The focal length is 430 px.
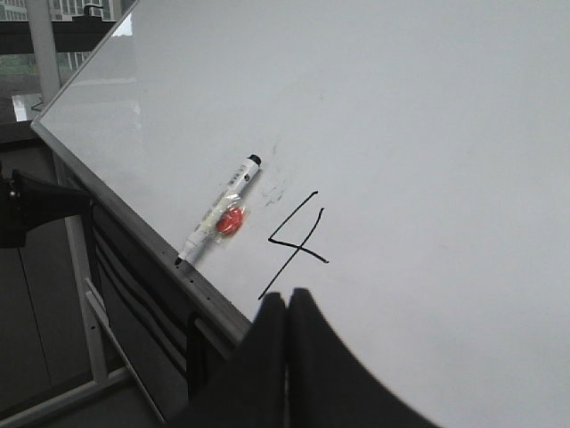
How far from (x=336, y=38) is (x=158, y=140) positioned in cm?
26.6

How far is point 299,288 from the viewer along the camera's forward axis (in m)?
0.341

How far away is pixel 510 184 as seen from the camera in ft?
0.978

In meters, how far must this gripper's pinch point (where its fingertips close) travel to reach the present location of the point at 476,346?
0.189

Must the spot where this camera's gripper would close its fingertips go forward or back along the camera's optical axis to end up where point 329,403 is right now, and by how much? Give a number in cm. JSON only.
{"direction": "back", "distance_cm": 5.2}

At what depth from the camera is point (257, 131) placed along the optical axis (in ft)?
1.562

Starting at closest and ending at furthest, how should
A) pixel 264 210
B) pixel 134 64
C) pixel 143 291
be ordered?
pixel 264 210 < pixel 143 291 < pixel 134 64

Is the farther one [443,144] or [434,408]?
[443,144]

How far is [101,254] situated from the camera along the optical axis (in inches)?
25.55

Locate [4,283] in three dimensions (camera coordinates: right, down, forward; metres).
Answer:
(-0.665, 0.183, 1.031)

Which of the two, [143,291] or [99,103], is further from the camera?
[99,103]

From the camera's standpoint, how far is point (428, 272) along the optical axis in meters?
0.298

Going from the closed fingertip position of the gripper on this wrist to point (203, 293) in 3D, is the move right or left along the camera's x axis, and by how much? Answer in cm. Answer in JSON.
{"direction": "left", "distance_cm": 7.8}

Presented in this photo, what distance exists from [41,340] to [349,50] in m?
1.104

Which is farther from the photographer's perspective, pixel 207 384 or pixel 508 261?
pixel 508 261

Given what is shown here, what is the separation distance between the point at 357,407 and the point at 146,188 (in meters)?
0.514

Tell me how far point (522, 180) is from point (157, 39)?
0.639m

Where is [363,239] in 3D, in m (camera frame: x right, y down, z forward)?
(0.058, 0.027, 0.338)

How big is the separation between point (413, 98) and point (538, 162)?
121mm

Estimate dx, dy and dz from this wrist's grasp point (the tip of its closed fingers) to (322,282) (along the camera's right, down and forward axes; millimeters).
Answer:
(26, 28, 222)

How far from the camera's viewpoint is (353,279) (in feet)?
1.068

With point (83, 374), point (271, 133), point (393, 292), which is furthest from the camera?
point (83, 374)

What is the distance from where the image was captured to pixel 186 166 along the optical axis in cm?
51.7

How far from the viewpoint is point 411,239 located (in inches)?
12.45

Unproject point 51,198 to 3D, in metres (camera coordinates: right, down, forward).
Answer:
(-0.225, -0.006, 0.417)

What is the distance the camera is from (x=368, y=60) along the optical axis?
0.436 metres

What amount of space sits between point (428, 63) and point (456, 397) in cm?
27.4
